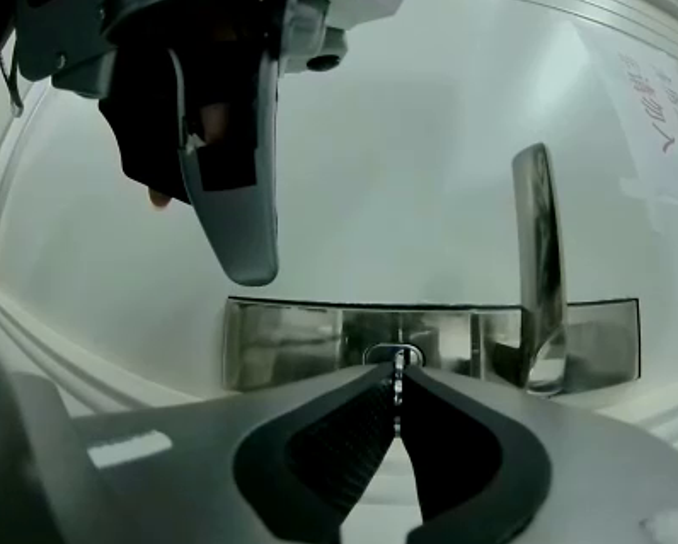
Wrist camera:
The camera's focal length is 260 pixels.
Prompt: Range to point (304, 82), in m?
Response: 0.221 meters.

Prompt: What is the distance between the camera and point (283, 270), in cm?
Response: 20.3 centimeters.

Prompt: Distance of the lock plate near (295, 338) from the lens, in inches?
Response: 7.3 inches.

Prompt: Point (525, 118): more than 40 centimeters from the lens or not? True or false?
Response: False.

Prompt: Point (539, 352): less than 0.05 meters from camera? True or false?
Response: False.

